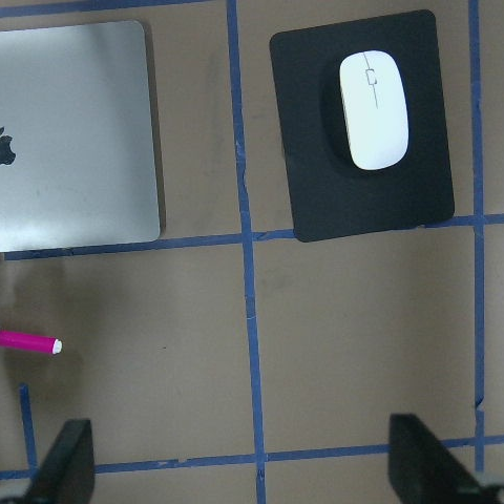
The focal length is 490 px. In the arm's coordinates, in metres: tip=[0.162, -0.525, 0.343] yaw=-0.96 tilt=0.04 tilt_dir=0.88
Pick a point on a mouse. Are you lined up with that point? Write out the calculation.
Mouse: at (371, 81)
Where the gripper would land: (218, 291)
Gap right in the image: about 0.147 m
Gap up in the image: about 0.203 m
Image right, in the arm's axes = (cos(yaw), sin(yaw)) = (cos(-0.96), sin(-0.96)) = (0.574, -0.819)
Image up, in the arm's axes = (-sin(yaw), cos(yaw)) = (0.819, 0.574)
Move = gap right * image right + gap up * image up = 0.147 * (0.574, -0.819) + 0.203 * (0.819, 0.574) = (0.251, -0.004) m
New position = tip + move = (0.162, -0.525) + (0.251, -0.004) = (0.413, -0.529) m
Length of the move = sqrt(0.251^2 + (-0.004)^2) = 0.251 m
Lined up (within 0.02 m)? 0.251 >= 0.02, so no
